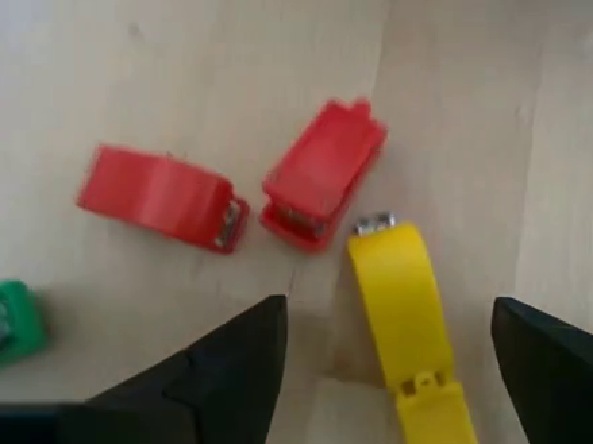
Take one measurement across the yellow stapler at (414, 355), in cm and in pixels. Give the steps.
Real size ≈ 1.7 cm
Edge pixels: (379, 366), (449, 346)
Size in pixels = √((449 - 379)² + (366 - 346)²) = 73 px
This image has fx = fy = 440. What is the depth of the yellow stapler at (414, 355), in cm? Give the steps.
Depth = focal length · real size / size in pixels = 440 · 1.7 / 73 = 10.2 cm
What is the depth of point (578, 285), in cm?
11.4
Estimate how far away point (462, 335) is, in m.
0.111
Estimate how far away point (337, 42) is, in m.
0.124
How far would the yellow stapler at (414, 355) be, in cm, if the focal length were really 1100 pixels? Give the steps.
Depth = focal length · real size / size in pixels = 1100 · 1.7 / 73 = 25.6 cm
